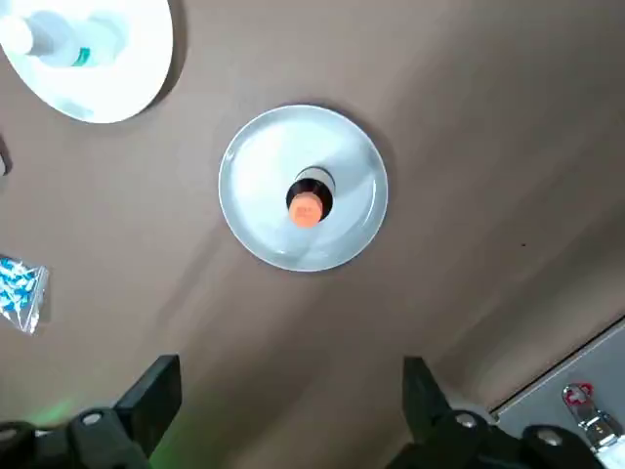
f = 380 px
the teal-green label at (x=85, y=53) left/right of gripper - Left
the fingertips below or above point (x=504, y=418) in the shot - Above
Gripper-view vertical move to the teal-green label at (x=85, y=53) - Up
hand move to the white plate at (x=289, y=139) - 2 centimeters left; 13 centimeters up; 26 centimeters forward
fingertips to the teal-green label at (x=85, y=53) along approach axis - 22 centimeters
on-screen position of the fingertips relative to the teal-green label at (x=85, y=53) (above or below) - Below
